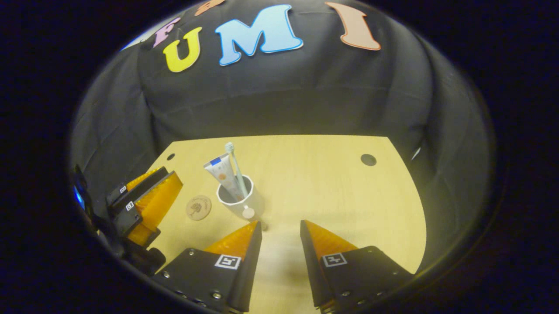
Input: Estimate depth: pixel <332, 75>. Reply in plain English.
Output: 354 millimeters.
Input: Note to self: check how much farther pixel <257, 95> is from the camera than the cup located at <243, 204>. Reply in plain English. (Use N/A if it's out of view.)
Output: 220 millimeters farther.
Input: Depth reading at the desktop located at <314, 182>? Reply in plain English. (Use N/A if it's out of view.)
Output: 351 millimeters from the camera.
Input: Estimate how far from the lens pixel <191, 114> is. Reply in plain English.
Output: Around 569 millimeters.
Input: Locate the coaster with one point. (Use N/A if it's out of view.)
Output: <198, 207>
